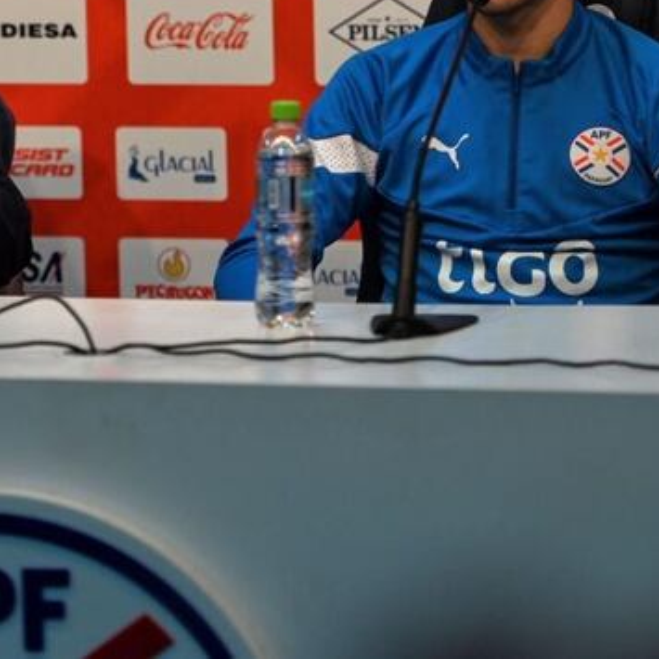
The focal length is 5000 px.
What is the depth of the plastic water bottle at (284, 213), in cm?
512.7
